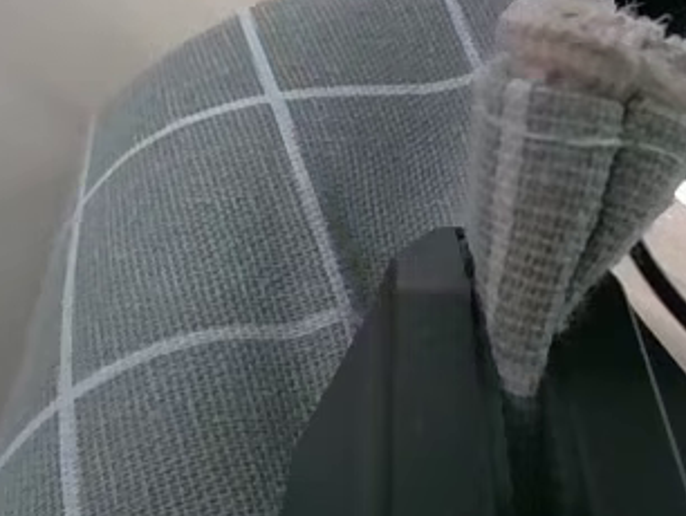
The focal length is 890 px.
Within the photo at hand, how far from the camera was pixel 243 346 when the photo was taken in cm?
10.3

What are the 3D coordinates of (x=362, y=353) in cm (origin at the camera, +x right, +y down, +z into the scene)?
(0.2, 0.7, 7.0)

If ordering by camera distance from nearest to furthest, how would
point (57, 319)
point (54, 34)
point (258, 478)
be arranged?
point (258, 478) → point (57, 319) → point (54, 34)

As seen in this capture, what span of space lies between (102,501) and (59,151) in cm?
12.8

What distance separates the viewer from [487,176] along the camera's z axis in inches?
2.64

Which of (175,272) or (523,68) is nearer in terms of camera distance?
(523,68)

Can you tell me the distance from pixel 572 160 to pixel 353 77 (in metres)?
0.08

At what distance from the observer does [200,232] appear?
0.12 m

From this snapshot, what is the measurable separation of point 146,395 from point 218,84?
0.06 metres

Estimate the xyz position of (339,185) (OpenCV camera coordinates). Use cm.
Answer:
(0.0, -1.0, 12.0)

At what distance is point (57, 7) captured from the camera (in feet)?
0.87

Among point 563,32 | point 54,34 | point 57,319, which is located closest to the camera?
point 563,32

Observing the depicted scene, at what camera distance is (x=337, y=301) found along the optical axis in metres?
0.11

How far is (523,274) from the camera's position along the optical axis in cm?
6.7

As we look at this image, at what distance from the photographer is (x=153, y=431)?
9.7 centimetres

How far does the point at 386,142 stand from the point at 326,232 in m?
0.02

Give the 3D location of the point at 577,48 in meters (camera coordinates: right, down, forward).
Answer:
(0.017, -0.015, 0.061)

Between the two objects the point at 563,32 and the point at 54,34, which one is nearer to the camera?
the point at 563,32

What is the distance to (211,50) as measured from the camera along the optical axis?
0.15 meters

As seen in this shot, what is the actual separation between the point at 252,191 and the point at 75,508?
0.04 meters

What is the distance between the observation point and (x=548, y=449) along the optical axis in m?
0.06

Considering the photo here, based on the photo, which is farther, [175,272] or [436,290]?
[175,272]
